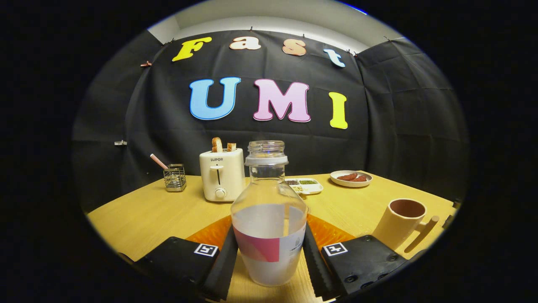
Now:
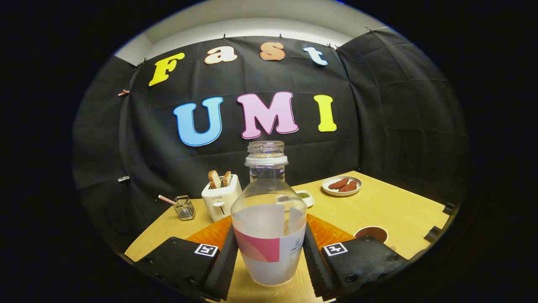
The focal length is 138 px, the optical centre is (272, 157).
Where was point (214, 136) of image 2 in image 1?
[226, 112]
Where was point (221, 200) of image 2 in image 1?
[221, 164]
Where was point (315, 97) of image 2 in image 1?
[330, 94]
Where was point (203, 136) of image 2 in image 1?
[213, 111]
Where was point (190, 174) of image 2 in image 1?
[192, 146]
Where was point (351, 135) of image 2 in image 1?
[360, 137]
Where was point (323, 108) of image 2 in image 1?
[336, 105]
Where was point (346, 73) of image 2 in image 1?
[361, 78]
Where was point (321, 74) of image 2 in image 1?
[338, 74]
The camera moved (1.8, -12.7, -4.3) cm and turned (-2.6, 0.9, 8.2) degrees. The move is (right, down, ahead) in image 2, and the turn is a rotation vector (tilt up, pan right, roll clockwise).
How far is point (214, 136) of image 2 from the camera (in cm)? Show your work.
Match in image 1: (226, 112)
Lens distortion: too large to triangulate
Estimated depth ~ 68.5 cm
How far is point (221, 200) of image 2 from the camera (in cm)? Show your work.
Match in image 1: (221, 164)
Lens distortion: too large to triangulate
Estimated depth ~ 38.1 cm
